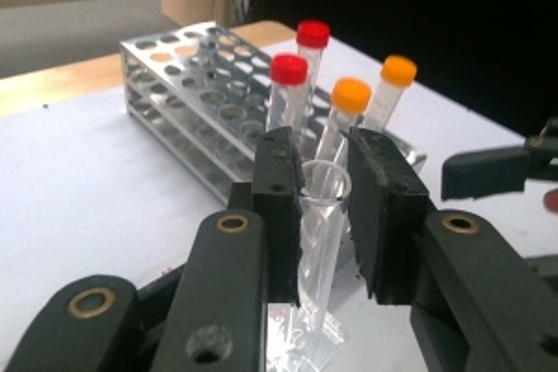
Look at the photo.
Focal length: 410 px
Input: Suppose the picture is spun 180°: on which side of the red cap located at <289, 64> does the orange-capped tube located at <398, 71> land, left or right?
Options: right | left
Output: left
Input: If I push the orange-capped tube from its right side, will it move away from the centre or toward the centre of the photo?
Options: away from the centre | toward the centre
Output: toward the centre
